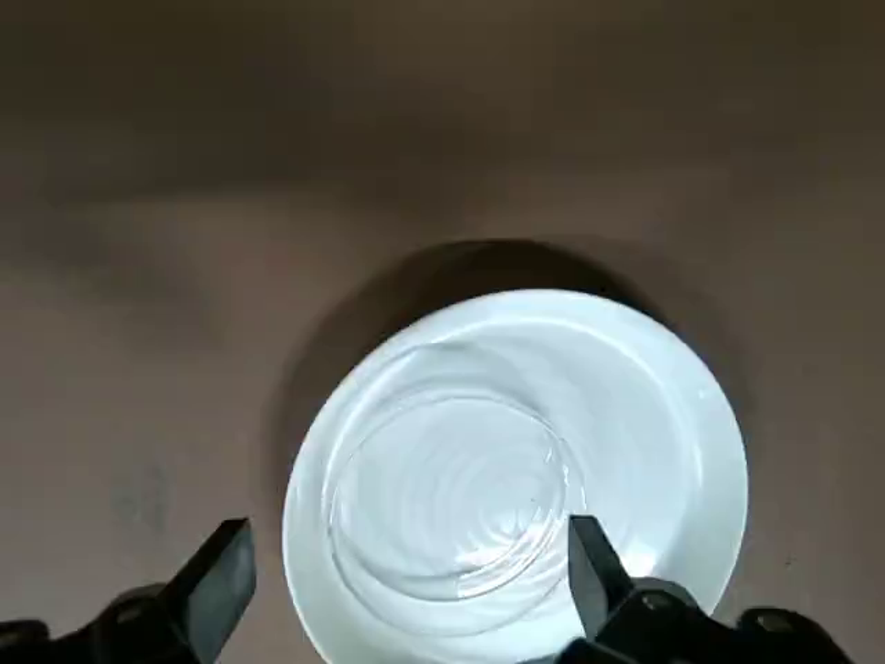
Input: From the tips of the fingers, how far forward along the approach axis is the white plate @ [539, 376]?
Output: Approximately 6.1 centimeters.
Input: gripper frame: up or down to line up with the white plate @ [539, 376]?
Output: Up.
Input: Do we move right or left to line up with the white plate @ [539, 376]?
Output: Right.
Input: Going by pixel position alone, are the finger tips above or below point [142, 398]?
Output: Below.
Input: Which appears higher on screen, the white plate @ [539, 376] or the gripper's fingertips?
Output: The white plate @ [539, 376].
